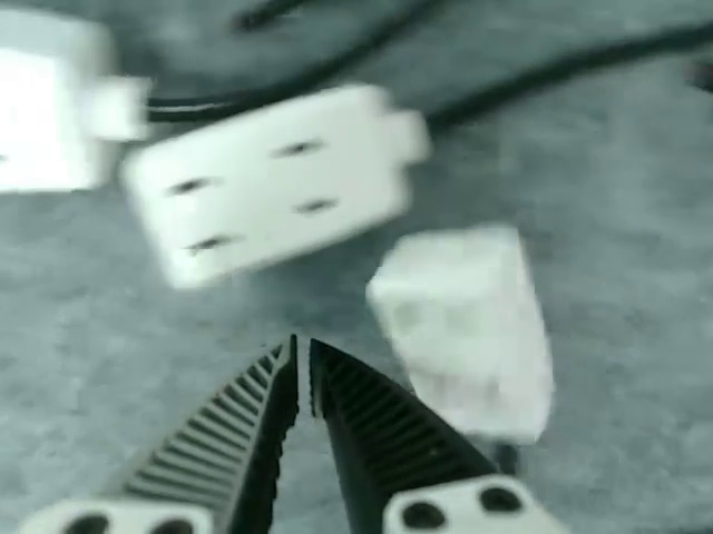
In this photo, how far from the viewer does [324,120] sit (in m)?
0.096

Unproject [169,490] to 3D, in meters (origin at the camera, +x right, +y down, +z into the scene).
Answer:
(-0.028, 0.034, 0.077)

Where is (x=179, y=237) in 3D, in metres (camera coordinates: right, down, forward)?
(-0.034, -0.006, 0.098)

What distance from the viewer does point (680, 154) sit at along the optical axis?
0.122 m

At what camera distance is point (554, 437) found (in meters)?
0.144

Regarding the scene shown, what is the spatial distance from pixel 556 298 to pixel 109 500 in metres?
0.109

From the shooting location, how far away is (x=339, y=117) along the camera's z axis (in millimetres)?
97

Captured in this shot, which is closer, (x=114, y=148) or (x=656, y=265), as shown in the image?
(x=114, y=148)

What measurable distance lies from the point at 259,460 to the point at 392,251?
0.197 ft

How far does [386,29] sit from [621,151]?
6.3cm

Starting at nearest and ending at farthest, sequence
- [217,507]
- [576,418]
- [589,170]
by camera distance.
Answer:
[217,507] → [589,170] → [576,418]

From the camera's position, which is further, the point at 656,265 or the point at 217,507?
the point at 656,265

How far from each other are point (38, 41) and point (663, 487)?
19.3 cm

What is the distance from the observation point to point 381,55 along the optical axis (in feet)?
0.369

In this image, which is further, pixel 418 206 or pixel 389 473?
pixel 418 206

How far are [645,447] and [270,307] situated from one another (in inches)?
4.56

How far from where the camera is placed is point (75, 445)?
0.138m

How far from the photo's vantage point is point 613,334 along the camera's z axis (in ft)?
0.445

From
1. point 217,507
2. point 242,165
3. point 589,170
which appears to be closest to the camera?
point 217,507

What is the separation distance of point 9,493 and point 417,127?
0.490 ft

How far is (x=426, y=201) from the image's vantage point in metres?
0.123

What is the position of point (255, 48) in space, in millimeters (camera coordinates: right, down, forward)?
(-22, -48, 111)

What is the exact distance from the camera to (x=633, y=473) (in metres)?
0.149
